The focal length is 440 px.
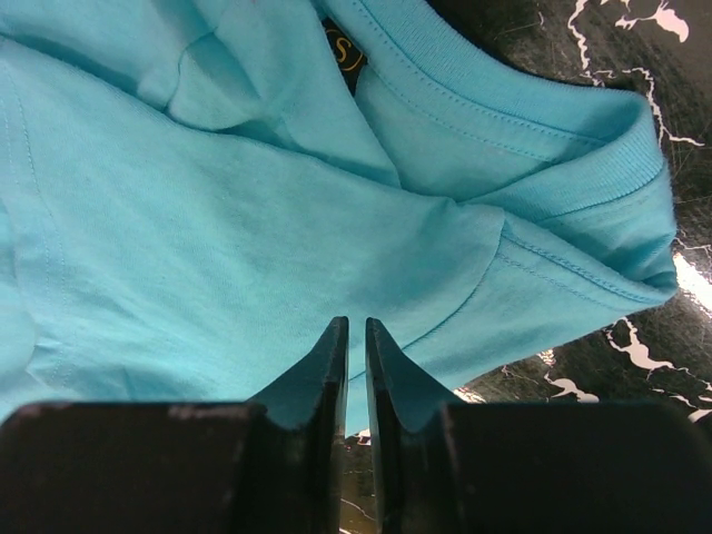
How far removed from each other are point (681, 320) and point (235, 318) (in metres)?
0.176

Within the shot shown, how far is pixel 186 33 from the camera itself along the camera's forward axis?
0.115 metres

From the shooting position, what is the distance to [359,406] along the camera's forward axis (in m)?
0.208

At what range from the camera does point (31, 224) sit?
0.561ft

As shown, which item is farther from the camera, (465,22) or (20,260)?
(20,260)

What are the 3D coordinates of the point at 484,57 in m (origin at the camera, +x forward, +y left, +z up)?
(0.116, -0.033, 0.057)

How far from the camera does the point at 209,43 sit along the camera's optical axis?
11.7cm

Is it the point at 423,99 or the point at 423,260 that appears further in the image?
the point at 423,260

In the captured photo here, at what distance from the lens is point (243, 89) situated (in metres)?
0.122

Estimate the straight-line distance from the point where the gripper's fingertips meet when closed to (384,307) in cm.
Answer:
1.7

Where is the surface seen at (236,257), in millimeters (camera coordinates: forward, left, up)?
(162, 46, 5)

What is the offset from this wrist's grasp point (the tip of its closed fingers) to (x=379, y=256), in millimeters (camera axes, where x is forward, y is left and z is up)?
(5, -9, 25)

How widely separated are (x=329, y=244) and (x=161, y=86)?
71mm

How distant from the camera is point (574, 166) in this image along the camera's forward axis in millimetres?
124

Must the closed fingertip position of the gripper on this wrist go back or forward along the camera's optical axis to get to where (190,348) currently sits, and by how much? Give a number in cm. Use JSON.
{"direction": "forward", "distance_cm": 5.0}

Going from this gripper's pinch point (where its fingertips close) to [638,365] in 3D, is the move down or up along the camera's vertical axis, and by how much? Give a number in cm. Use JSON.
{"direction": "down", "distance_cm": 2.0}

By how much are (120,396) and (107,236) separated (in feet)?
0.312

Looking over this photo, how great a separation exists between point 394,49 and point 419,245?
60mm

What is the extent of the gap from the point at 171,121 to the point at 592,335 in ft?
0.571

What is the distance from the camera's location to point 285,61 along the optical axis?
0.118m

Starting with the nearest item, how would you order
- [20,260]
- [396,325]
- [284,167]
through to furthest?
[284,167], [396,325], [20,260]

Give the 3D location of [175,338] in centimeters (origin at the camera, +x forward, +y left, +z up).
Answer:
(19.6, 8.4, -3.0)

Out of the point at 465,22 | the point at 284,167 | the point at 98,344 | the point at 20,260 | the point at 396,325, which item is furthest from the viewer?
the point at 98,344

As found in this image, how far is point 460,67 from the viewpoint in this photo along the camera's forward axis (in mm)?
118

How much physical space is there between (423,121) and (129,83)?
0.294ft

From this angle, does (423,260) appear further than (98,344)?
No

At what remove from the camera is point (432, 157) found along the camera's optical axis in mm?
135
